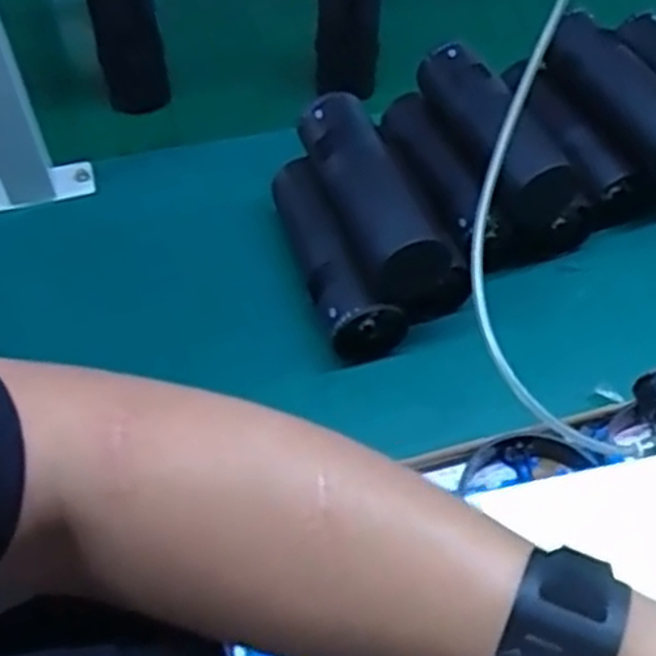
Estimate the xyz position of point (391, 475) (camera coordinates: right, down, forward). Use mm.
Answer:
(23, 52, 309)

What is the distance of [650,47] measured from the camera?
707 millimetres

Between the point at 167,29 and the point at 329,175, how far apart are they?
34.4cm

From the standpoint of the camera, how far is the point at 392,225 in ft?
1.861

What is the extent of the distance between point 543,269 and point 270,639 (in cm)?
43.8

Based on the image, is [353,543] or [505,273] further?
[505,273]

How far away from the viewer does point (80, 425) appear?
30.9 cm

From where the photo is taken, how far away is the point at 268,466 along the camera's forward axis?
30.2 centimetres

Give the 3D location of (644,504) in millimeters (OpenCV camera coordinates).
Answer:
(144, 80, 393)

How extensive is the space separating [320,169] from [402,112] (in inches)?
4.62

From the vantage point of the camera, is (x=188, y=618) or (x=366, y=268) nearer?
(x=188, y=618)

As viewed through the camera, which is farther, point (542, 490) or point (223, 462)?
point (542, 490)

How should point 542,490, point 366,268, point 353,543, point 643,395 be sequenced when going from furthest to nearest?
1. point 366,268
2. point 643,395
3. point 542,490
4. point 353,543

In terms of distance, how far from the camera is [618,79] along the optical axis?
67.1 centimetres

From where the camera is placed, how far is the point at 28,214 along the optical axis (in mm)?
734

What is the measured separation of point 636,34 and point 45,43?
0.530m

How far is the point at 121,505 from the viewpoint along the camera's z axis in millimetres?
297

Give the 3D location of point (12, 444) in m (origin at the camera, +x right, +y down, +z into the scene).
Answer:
(-0.105, 0.039, 0.302)

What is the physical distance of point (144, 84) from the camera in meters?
0.793

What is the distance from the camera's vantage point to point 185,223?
728mm

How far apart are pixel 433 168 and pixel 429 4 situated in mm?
278

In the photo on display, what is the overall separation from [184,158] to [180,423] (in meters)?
0.462

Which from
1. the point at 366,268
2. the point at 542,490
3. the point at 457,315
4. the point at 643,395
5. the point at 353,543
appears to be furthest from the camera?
the point at 457,315
